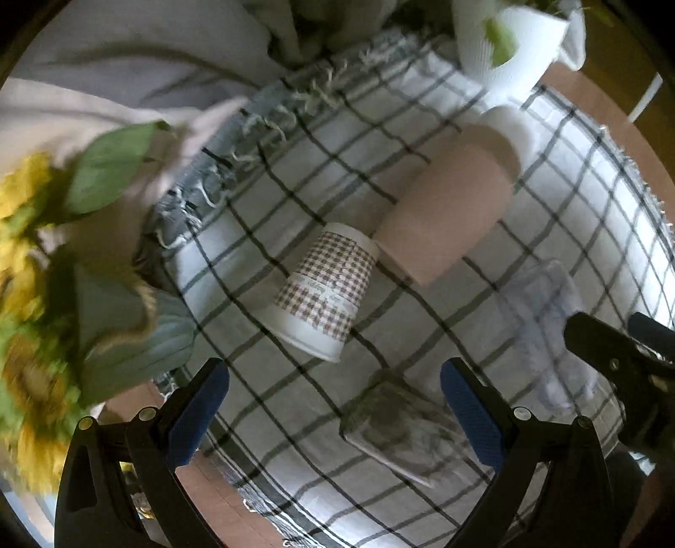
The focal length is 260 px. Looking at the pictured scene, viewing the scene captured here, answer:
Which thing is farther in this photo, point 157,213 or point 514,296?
point 157,213

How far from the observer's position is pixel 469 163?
153mm

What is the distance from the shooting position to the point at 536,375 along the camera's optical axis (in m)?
0.18

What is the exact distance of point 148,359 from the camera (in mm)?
195

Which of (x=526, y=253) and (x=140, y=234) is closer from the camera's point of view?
(x=526, y=253)

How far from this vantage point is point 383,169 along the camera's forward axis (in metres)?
0.24

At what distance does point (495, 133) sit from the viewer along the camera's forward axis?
0.16m

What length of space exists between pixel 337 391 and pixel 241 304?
0.429 feet

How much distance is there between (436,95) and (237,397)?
422mm

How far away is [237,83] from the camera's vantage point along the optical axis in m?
0.22

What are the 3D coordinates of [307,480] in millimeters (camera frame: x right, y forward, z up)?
(-29, 219, -206)

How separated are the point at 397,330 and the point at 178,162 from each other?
30.8 centimetres

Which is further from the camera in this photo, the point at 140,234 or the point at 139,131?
the point at 140,234

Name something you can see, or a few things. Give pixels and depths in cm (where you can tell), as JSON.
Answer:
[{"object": "brown-checked paper cup", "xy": [325, 291], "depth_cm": 17.9}, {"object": "pink cup", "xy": [447, 211], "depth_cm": 16.2}, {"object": "blue-green vase", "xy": [118, 324], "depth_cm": 15.4}, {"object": "smoky grey glass", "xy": [401, 426]}, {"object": "checked cloth", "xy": [270, 202], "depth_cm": 26.7}]

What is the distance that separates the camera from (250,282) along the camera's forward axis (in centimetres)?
26.1

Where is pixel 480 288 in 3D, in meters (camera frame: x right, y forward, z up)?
(0.130, 0.207, -0.002)

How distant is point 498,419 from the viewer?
6.2 cm

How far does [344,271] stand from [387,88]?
25.4 centimetres
